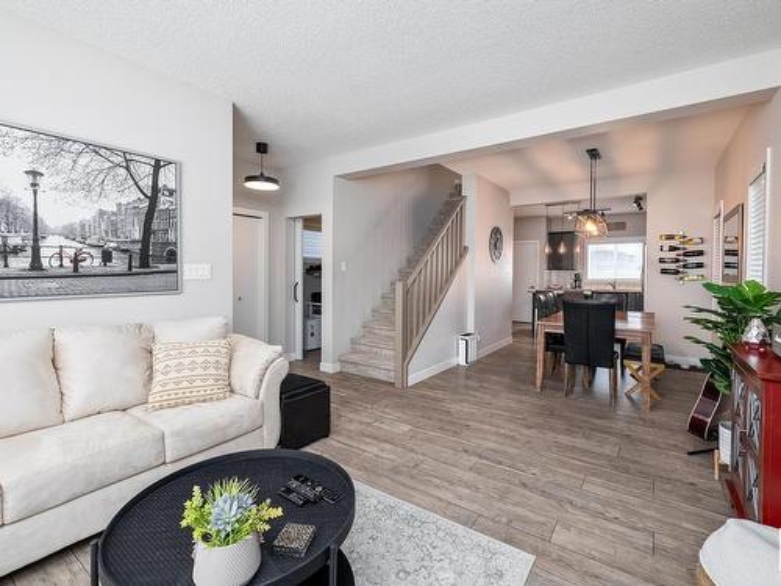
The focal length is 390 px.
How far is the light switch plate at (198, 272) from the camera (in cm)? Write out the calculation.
Edges: (182, 271), (211, 271)
Real span across the line of sight ≈ 23.8 cm
Span in the image = 211 - 182 = 29 px
Depth = focal length · real span / span in the image = 390 · 23.8 / 29 = 320.1 cm
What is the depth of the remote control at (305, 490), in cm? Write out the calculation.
Edges: (283, 490), (322, 490)
Real span across the line of sight ≈ 15.6 cm
Span in the image = 322 - 283 = 39 px
Depth = focal length · real span / span in the image = 390 · 15.6 / 39 = 156.0 cm
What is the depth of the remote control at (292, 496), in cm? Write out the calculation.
Edges: (280, 488), (305, 504)
Real span across the line of sight ≈ 11.3 cm
Span in the image = √((305 - 280)² + (504 - 488)²) = 30 px
Depth = focal length · real span / span in the image = 390 · 11.3 / 30 = 146.9 cm
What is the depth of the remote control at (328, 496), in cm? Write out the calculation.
Edges: (319, 491), (339, 500)
Real span across the line of sight ≈ 8.5 cm
Span in the image = √((339 - 319)² + (500 - 491)²) = 22 px
Depth = focal length · real span / span in the image = 390 · 8.5 / 22 = 150.7 cm
